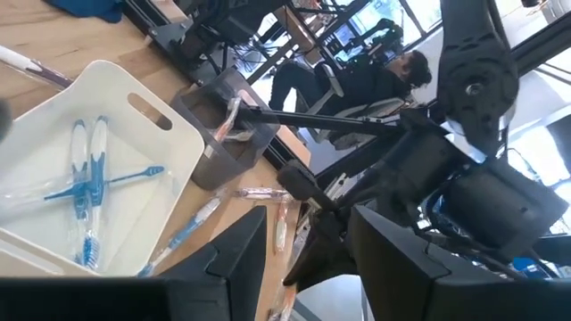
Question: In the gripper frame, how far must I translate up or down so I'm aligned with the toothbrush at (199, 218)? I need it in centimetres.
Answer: down by 14 centimeters

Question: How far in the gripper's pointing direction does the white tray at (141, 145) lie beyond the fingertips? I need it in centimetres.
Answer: 24 centimeters

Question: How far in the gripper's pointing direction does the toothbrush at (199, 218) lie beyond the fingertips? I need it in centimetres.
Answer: 23 centimeters

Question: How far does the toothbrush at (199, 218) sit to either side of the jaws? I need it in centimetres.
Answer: left by 12 centimeters

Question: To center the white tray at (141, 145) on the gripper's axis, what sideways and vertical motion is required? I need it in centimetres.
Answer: left by 19 centimeters, down by 5 centimeters

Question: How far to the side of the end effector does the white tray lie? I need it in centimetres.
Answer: left by 19 centimeters

